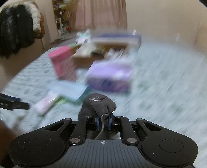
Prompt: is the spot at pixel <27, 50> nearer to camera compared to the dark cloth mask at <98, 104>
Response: no

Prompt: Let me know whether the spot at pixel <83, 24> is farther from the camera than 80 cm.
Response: yes

